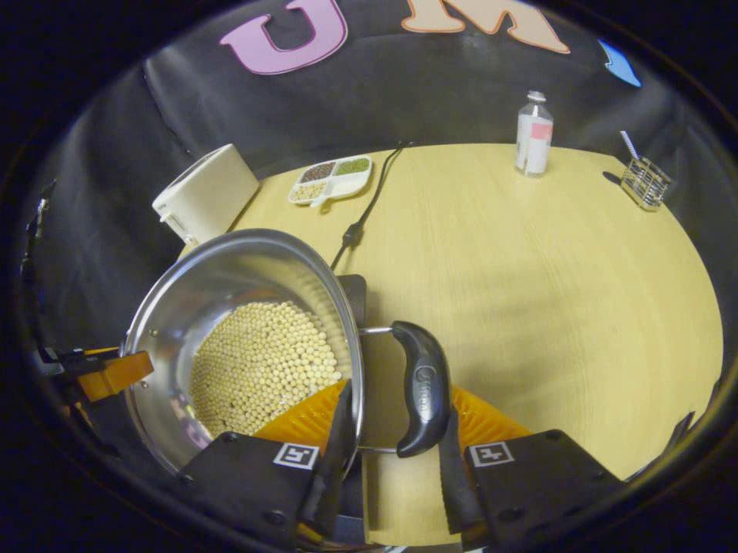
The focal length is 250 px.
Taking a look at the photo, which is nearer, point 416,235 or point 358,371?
point 358,371

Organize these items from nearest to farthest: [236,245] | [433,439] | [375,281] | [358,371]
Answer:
1. [433,439]
2. [358,371]
3. [236,245]
4. [375,281]

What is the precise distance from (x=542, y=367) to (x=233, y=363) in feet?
0.947

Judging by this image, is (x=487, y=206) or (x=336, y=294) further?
(x=487, y=206)

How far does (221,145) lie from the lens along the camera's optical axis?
0.481 m

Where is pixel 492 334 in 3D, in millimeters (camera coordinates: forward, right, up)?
(196, 110, -59)

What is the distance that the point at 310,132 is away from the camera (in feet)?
1.560

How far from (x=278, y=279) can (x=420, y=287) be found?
0.140 m

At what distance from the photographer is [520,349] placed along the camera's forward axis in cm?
17.8

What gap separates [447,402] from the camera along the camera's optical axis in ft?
0.308

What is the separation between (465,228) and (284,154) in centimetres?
51.0

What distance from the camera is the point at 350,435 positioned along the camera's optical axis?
9.0 cm

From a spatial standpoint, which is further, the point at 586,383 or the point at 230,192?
the point at 230,192

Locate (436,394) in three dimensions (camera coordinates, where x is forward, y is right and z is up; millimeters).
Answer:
(95, 29, -60)

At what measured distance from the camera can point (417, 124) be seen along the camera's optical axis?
436mm

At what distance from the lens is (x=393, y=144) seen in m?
0.494

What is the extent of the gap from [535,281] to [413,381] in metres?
0.197

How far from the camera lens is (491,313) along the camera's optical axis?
208 mm

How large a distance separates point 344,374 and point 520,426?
0.126 meters

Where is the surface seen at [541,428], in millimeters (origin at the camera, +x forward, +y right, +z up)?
(126, 139, -144)

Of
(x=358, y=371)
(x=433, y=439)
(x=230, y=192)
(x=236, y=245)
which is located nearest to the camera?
(x=433, y=439)

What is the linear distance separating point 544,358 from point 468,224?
7.93 inches

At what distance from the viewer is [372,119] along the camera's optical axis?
43.6 centimetres
